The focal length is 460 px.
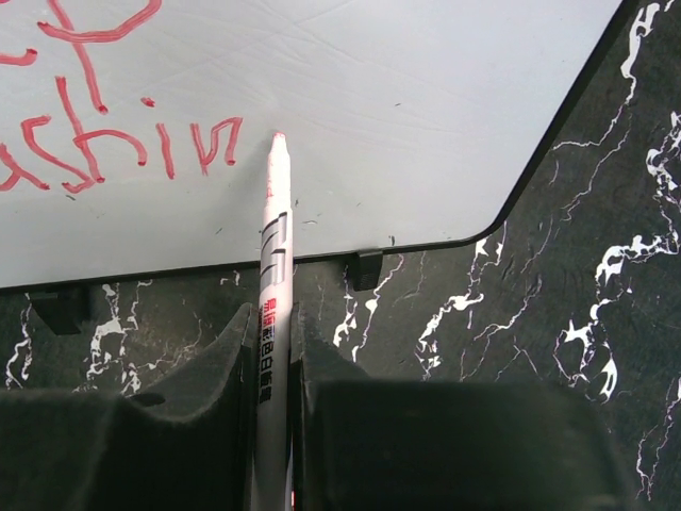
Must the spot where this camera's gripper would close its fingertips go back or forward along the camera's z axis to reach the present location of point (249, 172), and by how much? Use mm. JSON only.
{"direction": "forward", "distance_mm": 34}

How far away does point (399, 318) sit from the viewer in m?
0.280

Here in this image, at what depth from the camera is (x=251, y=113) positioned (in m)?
0.159

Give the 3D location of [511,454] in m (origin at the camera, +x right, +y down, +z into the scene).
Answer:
(0.011, 0.013, 0.032)

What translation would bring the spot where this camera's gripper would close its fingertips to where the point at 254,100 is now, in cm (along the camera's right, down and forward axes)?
(-0.8, -7.2, 0.8)

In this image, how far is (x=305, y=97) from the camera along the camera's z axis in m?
0.159

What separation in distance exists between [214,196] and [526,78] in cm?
12.6

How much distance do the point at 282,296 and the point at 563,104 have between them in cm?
13.5

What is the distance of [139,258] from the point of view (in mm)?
209

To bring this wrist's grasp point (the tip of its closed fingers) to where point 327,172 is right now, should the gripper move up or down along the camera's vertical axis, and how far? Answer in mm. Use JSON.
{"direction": "up", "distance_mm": 53}

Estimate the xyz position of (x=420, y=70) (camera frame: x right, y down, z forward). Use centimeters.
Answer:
(2.7, -6.3, 16.0)

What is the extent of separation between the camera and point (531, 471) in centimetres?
3.1

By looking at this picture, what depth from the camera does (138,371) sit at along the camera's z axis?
0.246m

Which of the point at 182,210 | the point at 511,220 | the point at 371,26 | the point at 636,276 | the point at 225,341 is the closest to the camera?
the point at 225,341

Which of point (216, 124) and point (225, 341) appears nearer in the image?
point (225, 341)

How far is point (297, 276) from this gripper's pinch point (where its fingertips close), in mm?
117

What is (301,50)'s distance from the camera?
144 mm

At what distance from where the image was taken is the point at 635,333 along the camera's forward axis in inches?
12.48

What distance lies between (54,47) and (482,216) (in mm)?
195

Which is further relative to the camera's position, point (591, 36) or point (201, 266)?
point (201, 266)

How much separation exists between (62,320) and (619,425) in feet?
1.131

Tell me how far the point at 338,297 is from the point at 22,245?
16.2 cm

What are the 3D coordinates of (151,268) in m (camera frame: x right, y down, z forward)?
(-0.093, 0.006, 0.218)

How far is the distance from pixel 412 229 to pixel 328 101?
3.67 inches

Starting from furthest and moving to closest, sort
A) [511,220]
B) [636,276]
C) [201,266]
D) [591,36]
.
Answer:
[636,276] > [511,220] > [201,266] > [591,36]

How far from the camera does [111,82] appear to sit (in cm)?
13.8

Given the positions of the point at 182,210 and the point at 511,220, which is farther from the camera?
the point at 511,220
